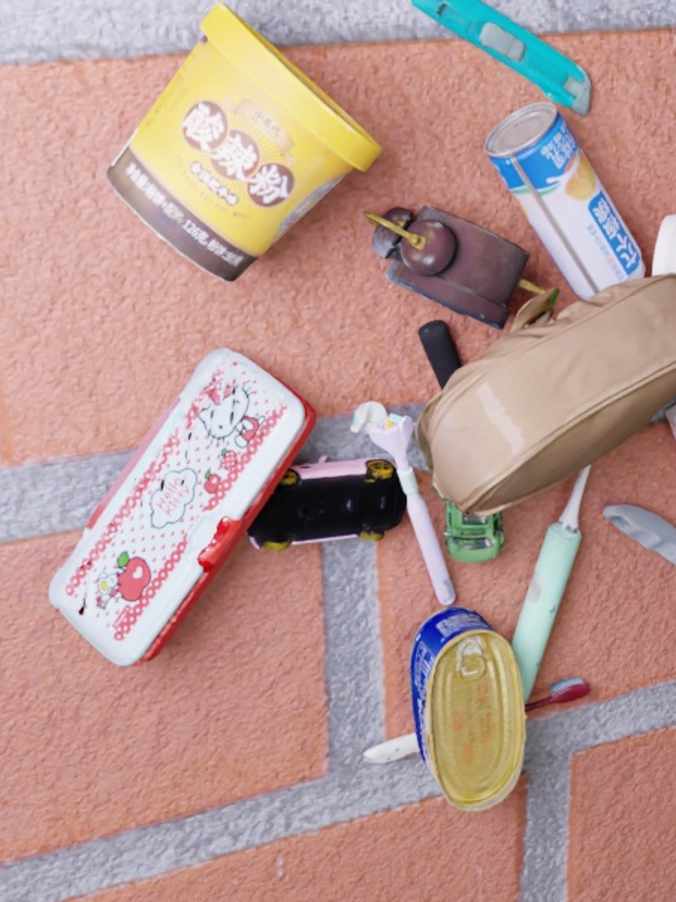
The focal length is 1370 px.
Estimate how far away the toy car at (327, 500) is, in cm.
90.8
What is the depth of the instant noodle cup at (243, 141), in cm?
76.6
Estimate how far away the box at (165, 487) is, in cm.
84.8
